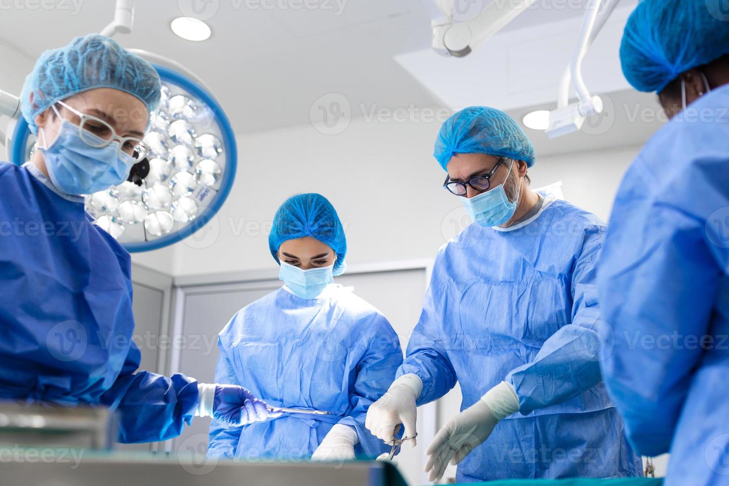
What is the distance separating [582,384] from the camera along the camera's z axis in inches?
57.5

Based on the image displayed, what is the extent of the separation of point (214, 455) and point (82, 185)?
1013mm

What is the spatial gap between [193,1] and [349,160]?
132cm

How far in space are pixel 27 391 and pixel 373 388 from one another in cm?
101

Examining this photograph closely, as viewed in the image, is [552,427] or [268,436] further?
[268,436]

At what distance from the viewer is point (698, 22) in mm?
1012

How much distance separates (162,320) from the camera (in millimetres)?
4203

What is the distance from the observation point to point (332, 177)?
4086 millimetres

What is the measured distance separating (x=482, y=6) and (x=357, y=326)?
1650 millimetres

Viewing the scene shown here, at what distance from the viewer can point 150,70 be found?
1593 mm

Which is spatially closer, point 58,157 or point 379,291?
point 58,157

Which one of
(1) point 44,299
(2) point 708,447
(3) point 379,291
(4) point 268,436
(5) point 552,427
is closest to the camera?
(2) point 708,447

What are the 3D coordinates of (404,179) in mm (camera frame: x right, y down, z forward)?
(226, -356, 3867)

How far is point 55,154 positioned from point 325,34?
207 cm

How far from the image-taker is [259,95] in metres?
3.92

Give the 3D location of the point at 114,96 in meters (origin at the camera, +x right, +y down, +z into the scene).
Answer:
(-0.55, -0.32, 1.53)

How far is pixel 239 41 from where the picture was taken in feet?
11.1

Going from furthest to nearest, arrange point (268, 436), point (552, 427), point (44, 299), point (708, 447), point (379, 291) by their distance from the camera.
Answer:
1. point (379, 291)
2. point (268, 436)
3. point (552, 427)
4. point (44, 299)
5. point (708, 447)

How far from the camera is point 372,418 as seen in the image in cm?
164

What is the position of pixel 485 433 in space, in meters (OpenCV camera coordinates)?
(0.26, 0.42, 1.52)

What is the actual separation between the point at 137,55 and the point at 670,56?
46.3 inches

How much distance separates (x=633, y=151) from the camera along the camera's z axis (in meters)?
3.47
